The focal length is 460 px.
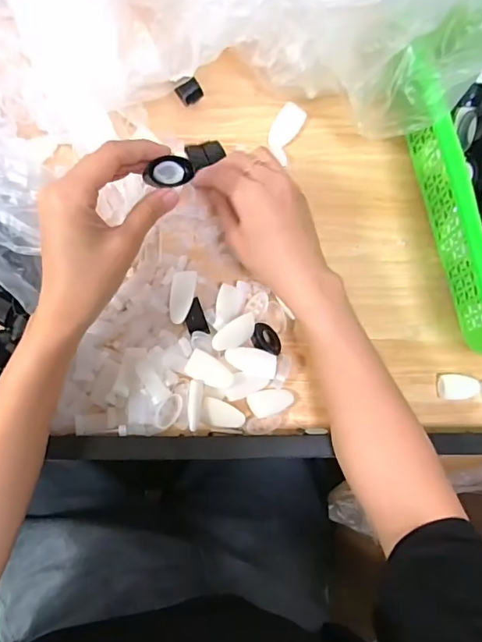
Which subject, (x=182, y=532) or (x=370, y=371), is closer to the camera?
(x=370, y=371)

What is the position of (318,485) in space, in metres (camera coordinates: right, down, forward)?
(0.091, 0.199, 0.547)

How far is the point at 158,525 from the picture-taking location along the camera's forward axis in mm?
488

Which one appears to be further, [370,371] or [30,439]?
[370,371]

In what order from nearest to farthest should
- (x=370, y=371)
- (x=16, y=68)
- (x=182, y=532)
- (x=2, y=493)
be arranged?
(x=2, y=493), (x=370, y=371), (x=16, y=68), (x=182, y=532)

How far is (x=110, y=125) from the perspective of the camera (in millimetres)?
429

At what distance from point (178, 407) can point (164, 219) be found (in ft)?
0.564

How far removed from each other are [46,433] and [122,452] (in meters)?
0.066

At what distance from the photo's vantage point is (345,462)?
1.264ft

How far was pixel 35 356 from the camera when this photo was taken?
29.7 centimetres

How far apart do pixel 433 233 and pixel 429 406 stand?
0.170 m

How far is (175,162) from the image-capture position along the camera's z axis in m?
0.335

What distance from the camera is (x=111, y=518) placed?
0.467 meters

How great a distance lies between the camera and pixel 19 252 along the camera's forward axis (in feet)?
1.162

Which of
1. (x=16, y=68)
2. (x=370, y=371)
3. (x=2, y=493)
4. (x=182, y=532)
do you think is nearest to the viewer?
(x=2, y=493)

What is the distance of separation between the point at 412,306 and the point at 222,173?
0.231 m

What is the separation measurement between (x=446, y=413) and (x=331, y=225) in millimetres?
214

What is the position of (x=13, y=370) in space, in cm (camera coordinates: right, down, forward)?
(-15.8, 3.5, 30.2)

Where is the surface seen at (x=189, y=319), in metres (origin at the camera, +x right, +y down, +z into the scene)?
(-0.047, 0.001, 0.407)

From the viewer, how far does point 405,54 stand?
409mm

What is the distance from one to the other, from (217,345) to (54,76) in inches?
11.17

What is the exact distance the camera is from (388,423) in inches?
14.42

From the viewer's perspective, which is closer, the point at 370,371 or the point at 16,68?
the point at 370,371
